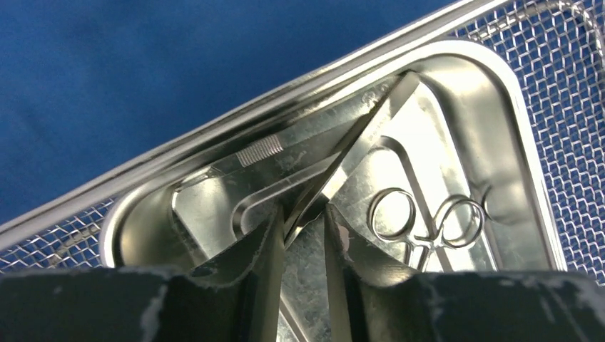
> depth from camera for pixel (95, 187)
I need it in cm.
8.3 centimeters
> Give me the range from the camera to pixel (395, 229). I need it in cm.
15.9 centimeters
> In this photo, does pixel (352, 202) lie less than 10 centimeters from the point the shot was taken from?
no
